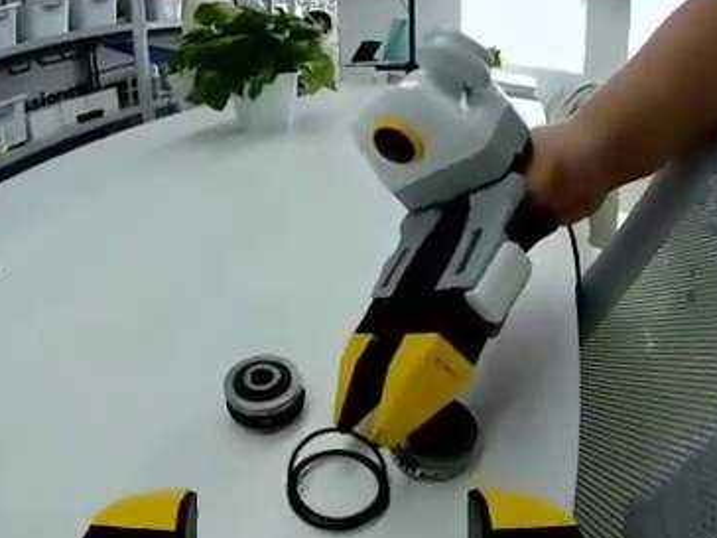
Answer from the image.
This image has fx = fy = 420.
Would you say point (288, 211) sits under 30 cm away from the camera?
[a] Yes [b] No
[b] No
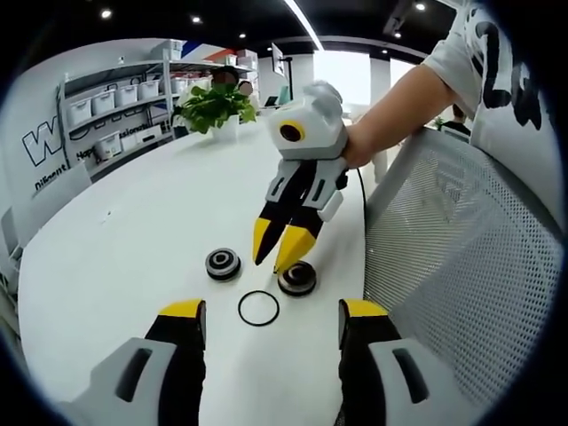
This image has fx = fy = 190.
Would you say point (287, 214) sits under 50 cm away from the camera?
[a] Yes [b] No
[a] Yes
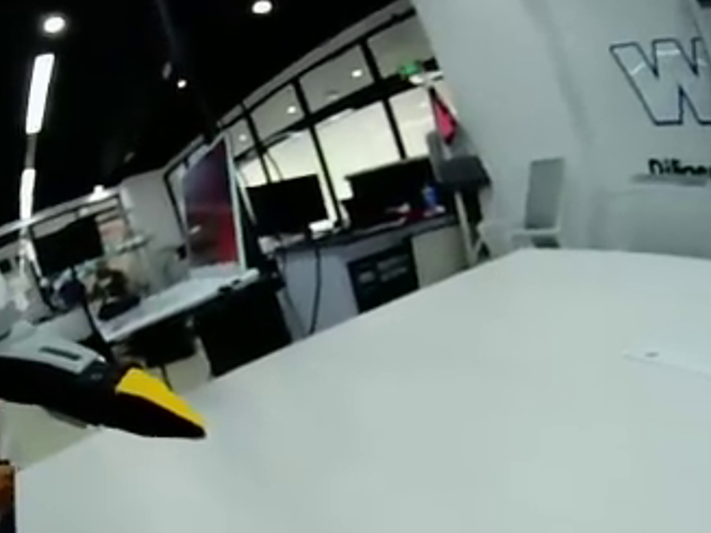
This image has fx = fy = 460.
Would you say point (481, 157) sits under 520 cm away from the camera?
[a] No [b] Yes
[b] Yes
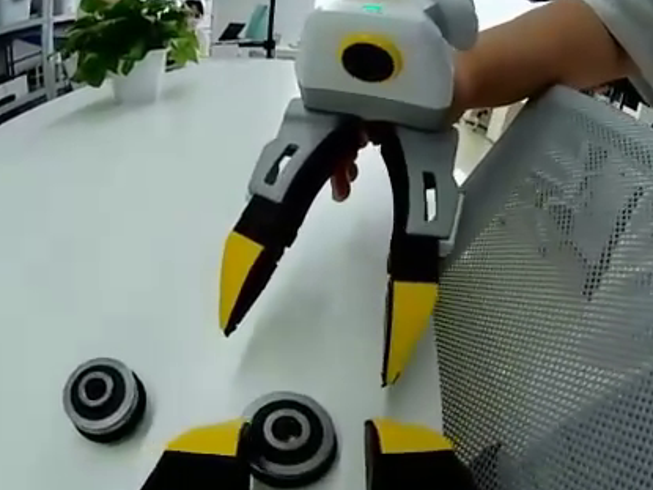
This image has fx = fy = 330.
Would you say point (235, 29) sits under 90 cm away from the camera?
[a] Yes [b] No
[b] No
